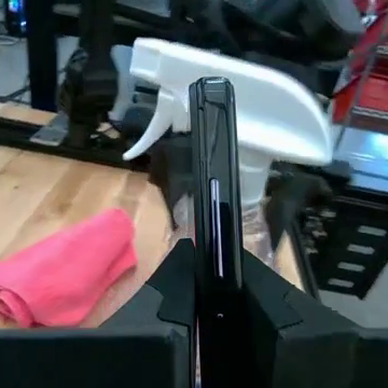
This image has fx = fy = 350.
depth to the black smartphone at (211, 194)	82 mm
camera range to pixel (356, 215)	667 mm
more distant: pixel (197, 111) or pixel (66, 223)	pixel (66, 223)
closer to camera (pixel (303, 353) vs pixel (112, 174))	pixel (303, 353)
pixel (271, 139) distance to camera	165 mm
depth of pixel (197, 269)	82 mm
